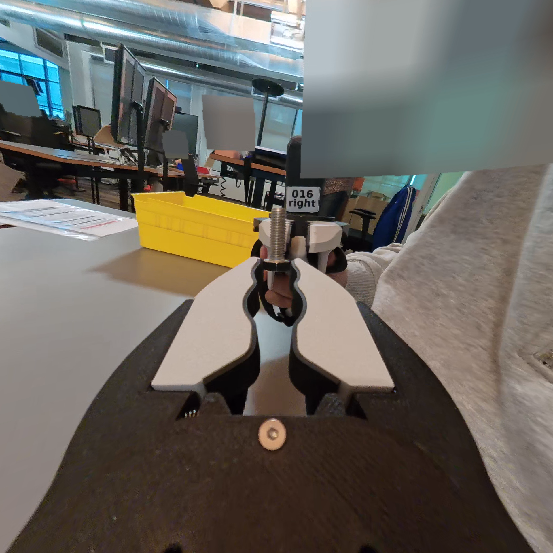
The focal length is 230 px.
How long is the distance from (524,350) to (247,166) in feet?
5.54

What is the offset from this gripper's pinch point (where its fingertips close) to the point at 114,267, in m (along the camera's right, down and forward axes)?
(-0.264, -0.006, 0.236)

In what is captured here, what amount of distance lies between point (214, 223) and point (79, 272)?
21.6cm

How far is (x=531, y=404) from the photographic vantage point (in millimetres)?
141

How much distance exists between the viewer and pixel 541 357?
14.5 cm

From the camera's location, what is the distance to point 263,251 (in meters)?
0.23

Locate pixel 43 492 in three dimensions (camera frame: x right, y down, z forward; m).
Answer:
(-0.129, 0.119, 0.129)

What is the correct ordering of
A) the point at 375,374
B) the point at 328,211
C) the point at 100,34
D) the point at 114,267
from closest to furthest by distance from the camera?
the point at 375,374, the point at 114,267, the point at 328,211, the point at 100,34

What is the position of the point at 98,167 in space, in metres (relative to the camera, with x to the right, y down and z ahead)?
(-1.632, -0.997, 2.122)

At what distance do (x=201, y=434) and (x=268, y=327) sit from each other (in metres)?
0.27

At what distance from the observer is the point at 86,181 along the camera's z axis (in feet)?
16.19

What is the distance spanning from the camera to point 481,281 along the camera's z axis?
0.625ft

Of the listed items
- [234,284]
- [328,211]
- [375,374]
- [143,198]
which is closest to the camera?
[375,374]

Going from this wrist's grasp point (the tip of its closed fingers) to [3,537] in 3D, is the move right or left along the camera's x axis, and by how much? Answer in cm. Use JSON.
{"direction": "left", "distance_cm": 13.0}

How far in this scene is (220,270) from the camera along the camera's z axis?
0.46 m

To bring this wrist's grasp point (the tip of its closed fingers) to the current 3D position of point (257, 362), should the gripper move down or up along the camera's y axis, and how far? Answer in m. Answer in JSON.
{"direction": "down", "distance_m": 0.040}

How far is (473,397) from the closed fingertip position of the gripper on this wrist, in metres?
0.19

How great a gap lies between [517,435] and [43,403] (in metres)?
0.32

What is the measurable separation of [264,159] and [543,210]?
1.70 m

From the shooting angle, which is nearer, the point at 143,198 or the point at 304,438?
the point at 304,438

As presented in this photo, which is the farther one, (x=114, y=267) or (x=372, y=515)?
(x=114, y=267)

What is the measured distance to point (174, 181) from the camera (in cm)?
380.1

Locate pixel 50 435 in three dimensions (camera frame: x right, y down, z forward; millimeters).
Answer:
(-149, 105, 153)

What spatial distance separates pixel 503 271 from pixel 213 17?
535.6cm

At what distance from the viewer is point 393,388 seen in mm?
63

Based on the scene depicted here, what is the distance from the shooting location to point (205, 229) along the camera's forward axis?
43.7 centimetres

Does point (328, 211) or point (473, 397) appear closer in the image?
point (473, 397)
